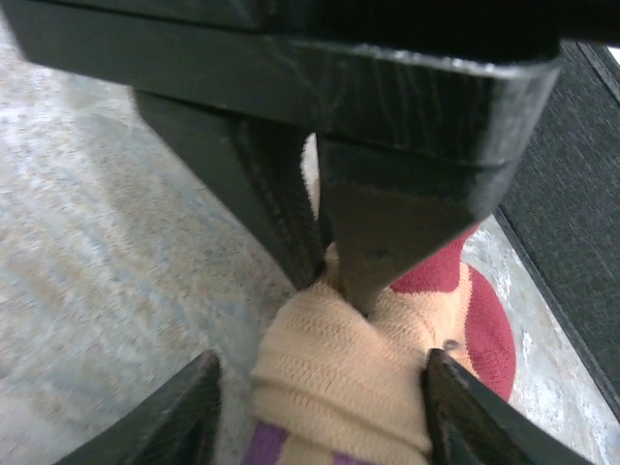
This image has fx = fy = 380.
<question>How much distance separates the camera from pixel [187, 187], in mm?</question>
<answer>Approx. 125 mm.</answer>
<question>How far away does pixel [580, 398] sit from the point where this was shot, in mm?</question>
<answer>Approx. 234 mm.</answer>
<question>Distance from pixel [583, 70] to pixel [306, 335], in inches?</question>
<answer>Approx. 9.7 in.</answer>
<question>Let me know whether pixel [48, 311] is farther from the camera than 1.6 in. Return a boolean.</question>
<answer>True</answer>
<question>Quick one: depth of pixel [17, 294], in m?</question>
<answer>Approx. 0.084 m.</answer>
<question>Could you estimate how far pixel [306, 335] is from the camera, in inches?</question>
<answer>Approx. 3.5 in.</answer>
